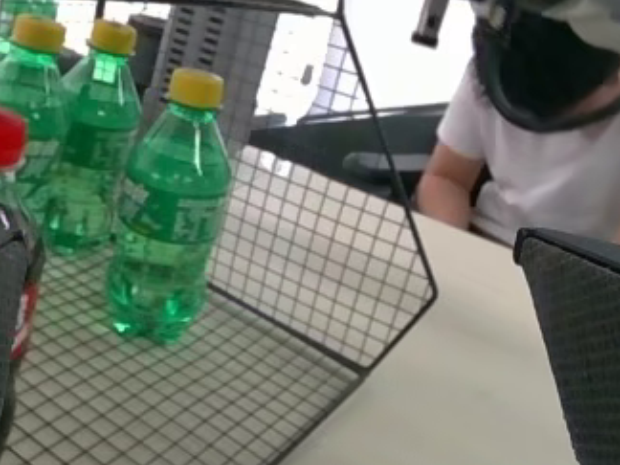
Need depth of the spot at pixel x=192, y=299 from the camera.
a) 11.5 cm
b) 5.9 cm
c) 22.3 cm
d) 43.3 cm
d) 43.3 cm
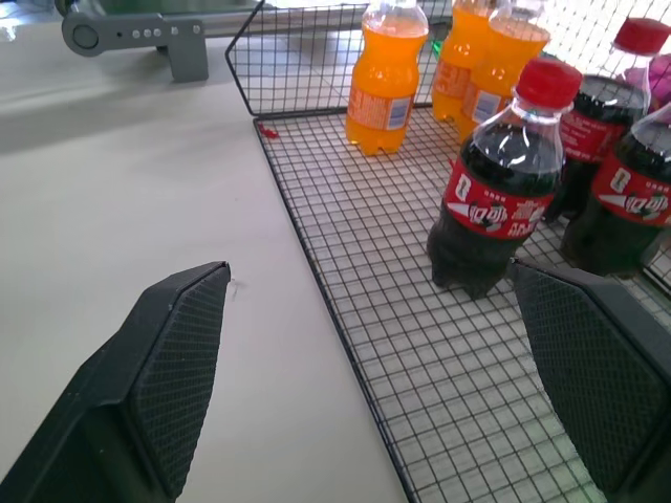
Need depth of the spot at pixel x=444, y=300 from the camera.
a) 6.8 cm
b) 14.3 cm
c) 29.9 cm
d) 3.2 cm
c) 29.9 cm
